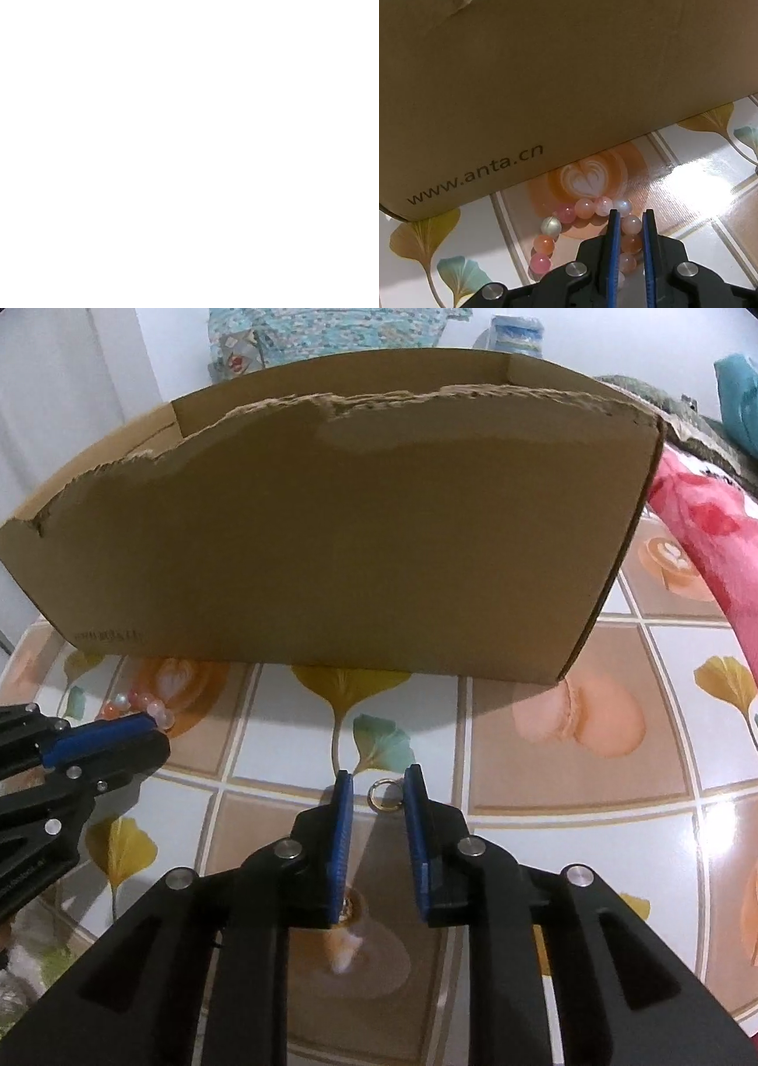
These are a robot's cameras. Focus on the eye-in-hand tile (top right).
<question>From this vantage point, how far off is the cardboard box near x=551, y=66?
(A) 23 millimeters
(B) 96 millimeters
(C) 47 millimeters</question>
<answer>B</answer>
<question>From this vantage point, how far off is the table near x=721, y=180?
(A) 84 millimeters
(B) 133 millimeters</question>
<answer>B</answer>
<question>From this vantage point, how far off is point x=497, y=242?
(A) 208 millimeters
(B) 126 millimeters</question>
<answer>B</answer>
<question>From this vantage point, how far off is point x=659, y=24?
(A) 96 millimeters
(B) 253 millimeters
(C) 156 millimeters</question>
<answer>A</answer>
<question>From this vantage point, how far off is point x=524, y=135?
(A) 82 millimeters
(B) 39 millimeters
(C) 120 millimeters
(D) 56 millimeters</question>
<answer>C</answer>
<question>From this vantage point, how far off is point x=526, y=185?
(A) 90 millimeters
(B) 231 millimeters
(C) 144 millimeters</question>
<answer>C</answer>
